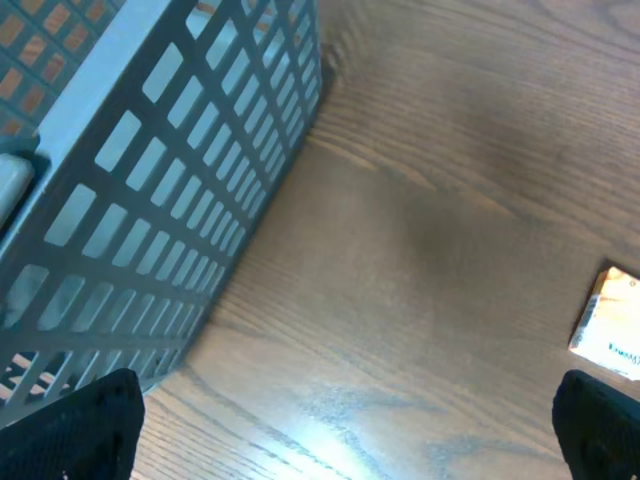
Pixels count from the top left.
Input: Ranking the basket @ x=115, y=200 and the spot at x=467, y=222 by distance from the camera, which comes out farther? Format: JSON
Output: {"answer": "spot at x=467, y=222"}
Input: Depth of the spot at x=58, y=254 from the viewer? In metres, please. Format: JSON
Output: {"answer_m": 0.179}
Input: The spot at x=607, y=310 is how far from the camera? In metres, please. Format: JSON
Output: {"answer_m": 0.322}
Input: Depth to the spot at x=491, y=168, please. In metres, please. Format: JSON
Output: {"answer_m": 0.398}
Input: Depth-wise, the spot at x=8, y=155 or the spot at x=587, y=242: which comes first? Format: JSON
Output: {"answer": "spot at x=8, y=155"}
Input: How far does the spot at x=500, y=320 lie from the point of view of this shot? In metres, please. Format: JSON
Output: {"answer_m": 0.361}
